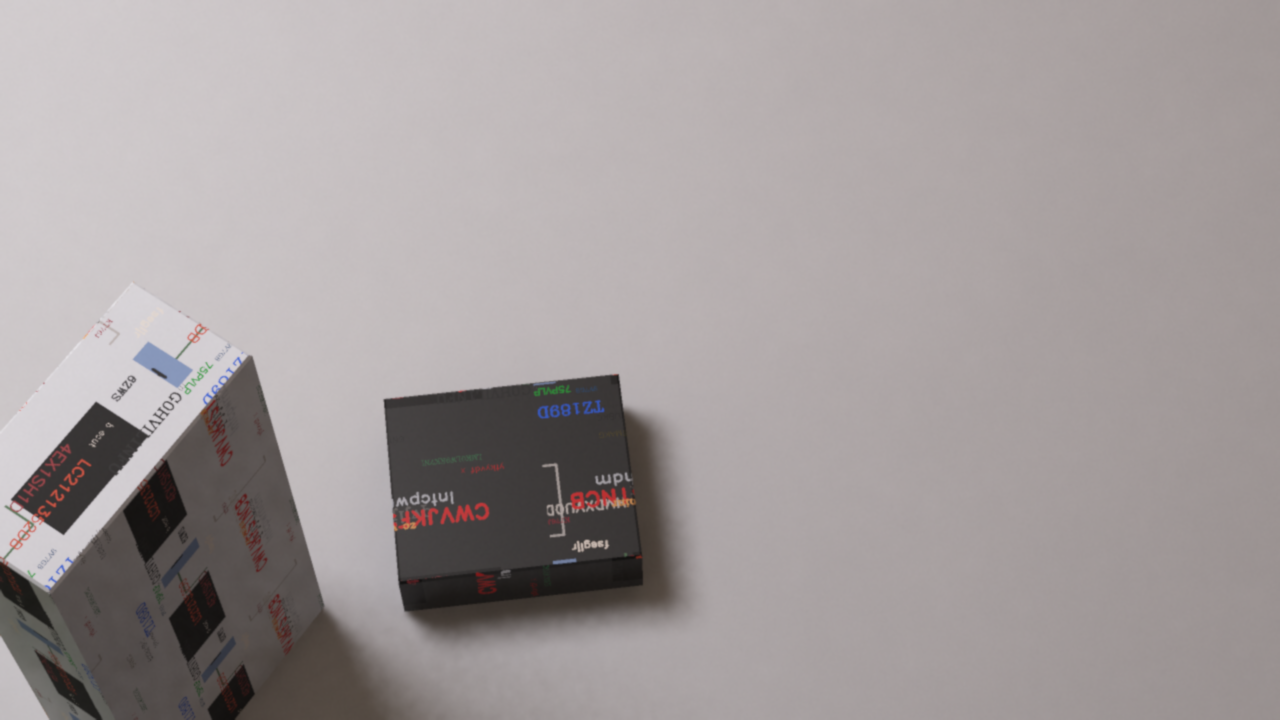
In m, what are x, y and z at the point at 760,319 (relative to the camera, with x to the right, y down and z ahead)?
(0.041, -0.014, 0.899)

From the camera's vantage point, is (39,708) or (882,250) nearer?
(39,708)

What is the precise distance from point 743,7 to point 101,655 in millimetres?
368

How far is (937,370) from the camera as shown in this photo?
2.919ft

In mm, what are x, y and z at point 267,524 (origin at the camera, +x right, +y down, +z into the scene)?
(-108, 48, 771)

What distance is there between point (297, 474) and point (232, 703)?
0.086 m

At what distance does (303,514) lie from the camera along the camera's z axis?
2.842 ft

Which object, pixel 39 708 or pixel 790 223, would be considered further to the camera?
pixel 790 223

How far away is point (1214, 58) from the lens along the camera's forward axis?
948 millimetres

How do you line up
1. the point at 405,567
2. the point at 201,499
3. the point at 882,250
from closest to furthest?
the point at 201,499
the point at 405,567
the point at 882,250

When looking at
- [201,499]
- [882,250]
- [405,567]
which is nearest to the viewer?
[201,499]

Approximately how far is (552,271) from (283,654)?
0.164 m

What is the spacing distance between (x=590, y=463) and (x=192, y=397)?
18.6 centimetres

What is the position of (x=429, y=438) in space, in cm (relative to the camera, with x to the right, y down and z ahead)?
(-6.8, 2.5, 85.3)

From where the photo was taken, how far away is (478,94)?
0.943 meters

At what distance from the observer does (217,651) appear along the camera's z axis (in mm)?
789

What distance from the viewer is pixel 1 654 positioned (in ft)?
2.769

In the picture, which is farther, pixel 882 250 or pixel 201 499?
pixel 882 250

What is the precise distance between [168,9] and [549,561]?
0.270 meters

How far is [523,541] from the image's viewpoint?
0.836 meters

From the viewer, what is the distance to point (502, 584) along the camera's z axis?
83.9cm

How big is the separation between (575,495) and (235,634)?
0.388 feet

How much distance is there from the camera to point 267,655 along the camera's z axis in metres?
0.828
